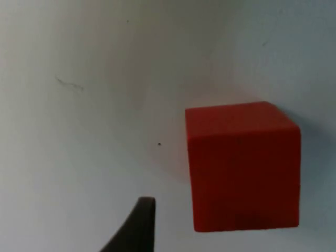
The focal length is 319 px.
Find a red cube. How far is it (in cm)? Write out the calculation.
Position in the image: (242, 165)
Edge pixels: (189, 170), (300, 162)
Size in the image = sqrt((300 - 189)^2 + (170 - 162)^2) = 111 px
True size: about 4.8 cm
Depth = focal length * true size / size in the image = 319 * 4.8 / 111 = 13.8 cm
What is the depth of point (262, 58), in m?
0.18
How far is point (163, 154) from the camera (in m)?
0.20
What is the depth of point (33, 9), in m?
0.18
